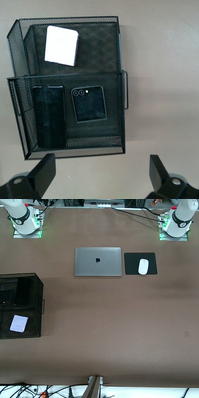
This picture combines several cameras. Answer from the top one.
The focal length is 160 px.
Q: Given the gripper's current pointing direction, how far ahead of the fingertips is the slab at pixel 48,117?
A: Along the tool axis, the slab at pixel 48,117 sits beyond the tool tip by 278 millimetres.
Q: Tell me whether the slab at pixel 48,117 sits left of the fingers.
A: Yes.
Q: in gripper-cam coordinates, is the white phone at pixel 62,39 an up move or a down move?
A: Going by the hand-eye camera, the hand must shift toward the white phone at pixel 62,39 up.
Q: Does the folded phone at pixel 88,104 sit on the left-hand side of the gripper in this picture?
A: Yes.
